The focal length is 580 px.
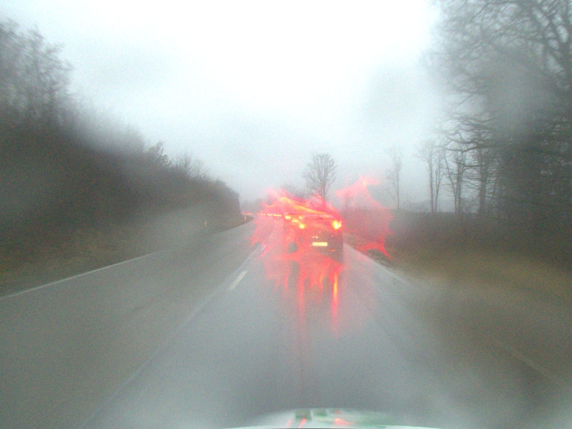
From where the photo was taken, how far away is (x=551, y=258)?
1648 cm

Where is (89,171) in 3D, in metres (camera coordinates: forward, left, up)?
(27.76, 9.28, 1.94)

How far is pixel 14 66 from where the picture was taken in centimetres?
2205

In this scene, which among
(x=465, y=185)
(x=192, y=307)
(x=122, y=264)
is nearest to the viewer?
(x=192, y=307)

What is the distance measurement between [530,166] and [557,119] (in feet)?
21.2

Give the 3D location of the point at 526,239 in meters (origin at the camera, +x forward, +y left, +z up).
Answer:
(18.19, -7.69, -0.77)

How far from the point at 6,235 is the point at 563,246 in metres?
17.5

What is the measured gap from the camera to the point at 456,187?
28.6 meters

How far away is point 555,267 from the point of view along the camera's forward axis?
634 inches

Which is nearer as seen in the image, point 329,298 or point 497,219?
point 329,298

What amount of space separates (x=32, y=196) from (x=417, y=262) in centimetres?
1429

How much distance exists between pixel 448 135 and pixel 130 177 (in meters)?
18.9

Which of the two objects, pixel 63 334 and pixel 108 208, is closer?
pixel 63 334

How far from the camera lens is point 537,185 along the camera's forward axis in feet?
70.2

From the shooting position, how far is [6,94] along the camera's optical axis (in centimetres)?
2026

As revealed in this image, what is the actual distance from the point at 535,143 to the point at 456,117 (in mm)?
4871

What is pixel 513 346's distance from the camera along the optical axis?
22.2 ft

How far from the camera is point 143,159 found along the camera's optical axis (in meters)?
38.2

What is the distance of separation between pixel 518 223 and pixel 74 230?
18.6 metres

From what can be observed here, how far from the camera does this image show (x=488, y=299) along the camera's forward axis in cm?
1034

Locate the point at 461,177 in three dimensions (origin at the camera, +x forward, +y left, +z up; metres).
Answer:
(26.31, -8.09, 1.64)

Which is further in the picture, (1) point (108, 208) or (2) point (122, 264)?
(1) point (108, 208)

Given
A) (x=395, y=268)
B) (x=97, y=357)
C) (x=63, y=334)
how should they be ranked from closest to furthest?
(x=97, y=357)
(x=63, y=334)
(x=395, y=268)
